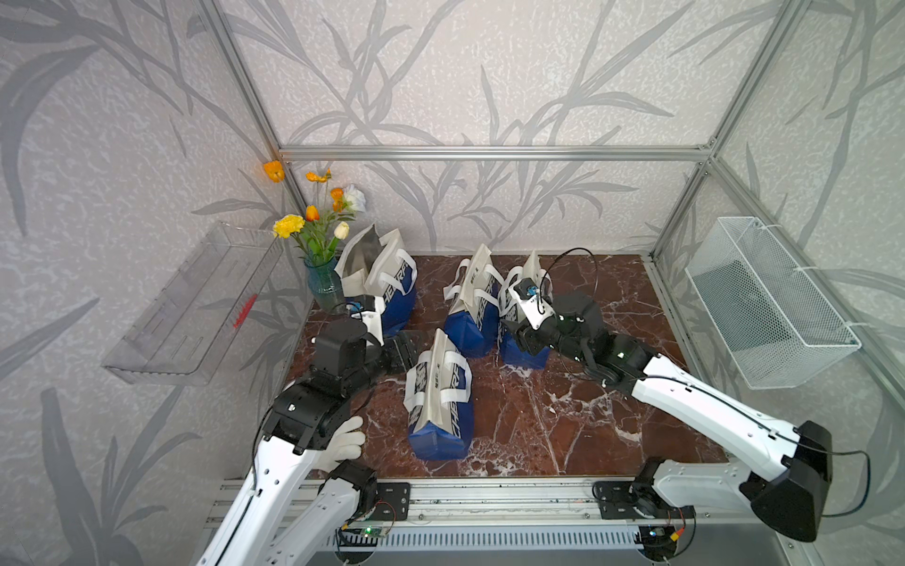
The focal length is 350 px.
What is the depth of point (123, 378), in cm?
55.9
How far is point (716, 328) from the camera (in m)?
0.80
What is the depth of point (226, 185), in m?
0.80
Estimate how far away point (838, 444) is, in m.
0.66
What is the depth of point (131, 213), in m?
0.57
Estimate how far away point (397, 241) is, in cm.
91.7
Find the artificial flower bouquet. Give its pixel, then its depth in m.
(317, 234), 0.932 m
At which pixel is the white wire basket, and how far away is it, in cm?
(790, 340), 60.9 cm
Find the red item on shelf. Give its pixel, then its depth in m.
(243, 312), 0.684 m
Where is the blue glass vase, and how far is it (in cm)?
(324, 282), 98.9 cm
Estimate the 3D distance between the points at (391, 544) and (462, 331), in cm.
47.1
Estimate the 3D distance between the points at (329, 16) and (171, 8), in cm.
27.9
